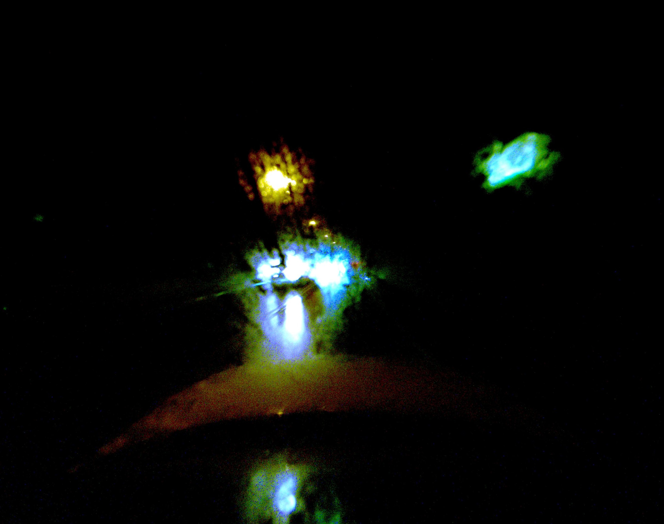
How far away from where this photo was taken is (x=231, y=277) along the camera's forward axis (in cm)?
1627

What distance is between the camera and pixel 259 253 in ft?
70.4

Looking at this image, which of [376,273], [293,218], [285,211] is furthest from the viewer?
[376,273]

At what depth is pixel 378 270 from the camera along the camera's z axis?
79.6 feet

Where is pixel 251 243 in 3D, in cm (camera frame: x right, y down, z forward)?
(-672, -131, 1968)

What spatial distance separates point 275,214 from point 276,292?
18.6 feet

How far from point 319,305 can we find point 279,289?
7766mm

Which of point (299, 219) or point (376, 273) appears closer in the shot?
point (299, 219)

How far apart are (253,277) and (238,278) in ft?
7.83

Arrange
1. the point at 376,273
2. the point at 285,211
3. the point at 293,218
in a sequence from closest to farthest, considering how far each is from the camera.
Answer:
the point at 285,211 < the point at 293,218 < the point at 376,273

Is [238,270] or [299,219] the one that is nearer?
[238,270]

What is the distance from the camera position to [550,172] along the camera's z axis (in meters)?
3.63

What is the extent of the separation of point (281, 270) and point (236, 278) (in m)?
3.42

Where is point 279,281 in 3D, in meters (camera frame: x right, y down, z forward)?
(-3.65, 1.33, 15.95)

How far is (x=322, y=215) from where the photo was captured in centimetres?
1876

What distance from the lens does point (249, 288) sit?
15111 mm

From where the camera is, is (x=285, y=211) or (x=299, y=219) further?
(x=299, y=219)

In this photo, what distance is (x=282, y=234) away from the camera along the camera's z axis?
26768mm

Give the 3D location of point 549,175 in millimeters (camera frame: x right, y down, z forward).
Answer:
(3123, -1232, 3650)

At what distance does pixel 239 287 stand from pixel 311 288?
408 cm

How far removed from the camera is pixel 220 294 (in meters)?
11.8

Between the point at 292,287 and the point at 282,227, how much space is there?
8898 mm

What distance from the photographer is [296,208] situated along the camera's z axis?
1526cm
